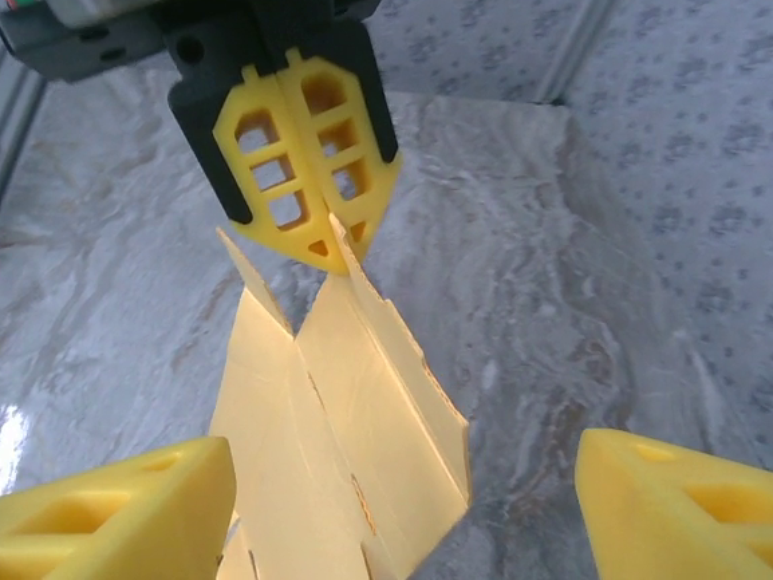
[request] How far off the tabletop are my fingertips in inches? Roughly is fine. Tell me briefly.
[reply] The drop is 13 inches.
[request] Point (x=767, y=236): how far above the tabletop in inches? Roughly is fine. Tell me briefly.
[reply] It's 5 inches up.
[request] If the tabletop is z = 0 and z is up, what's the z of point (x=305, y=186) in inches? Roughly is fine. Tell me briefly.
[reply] It's 13 inches up.
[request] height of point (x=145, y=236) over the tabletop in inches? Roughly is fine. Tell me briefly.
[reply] It's 0 inches up.
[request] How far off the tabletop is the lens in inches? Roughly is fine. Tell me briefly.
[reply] The camera is at 17 inches.
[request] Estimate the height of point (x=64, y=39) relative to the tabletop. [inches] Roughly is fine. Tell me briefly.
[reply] Its height is 14 inches.
